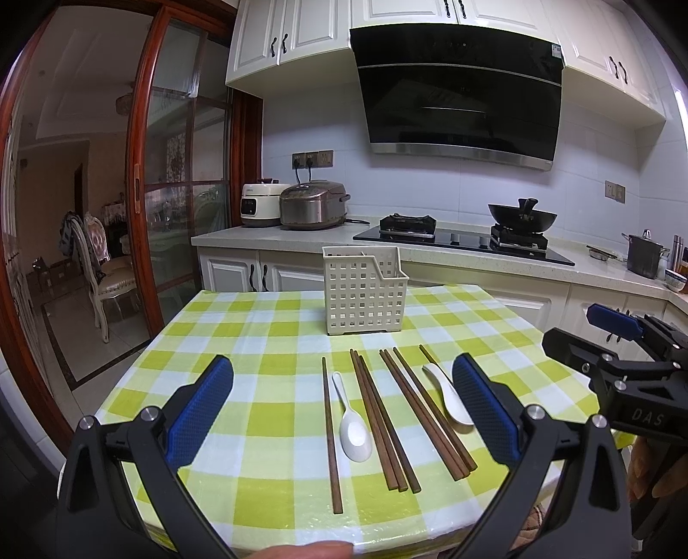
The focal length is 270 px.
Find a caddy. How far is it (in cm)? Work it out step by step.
Location: (363, 297)
Edges: (324, 291), (406, 289)
Size in the image = √((406 − 324)² + (291 − 289)²) = 82 px
Actual size ≈ 14.6 cm
Depth = focal length × actual size ÷ size in the image = 270 × 14.6 ÷ 82 = 48.1 cm
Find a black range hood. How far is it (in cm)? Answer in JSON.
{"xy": [460, 90], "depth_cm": 81.1}
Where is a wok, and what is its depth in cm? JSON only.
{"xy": [522, 215], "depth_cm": 76.3}
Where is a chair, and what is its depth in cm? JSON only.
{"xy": [117, 284], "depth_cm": 155.6}
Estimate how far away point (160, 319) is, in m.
1.07
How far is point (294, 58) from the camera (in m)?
0.88
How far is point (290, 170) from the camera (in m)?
1.46
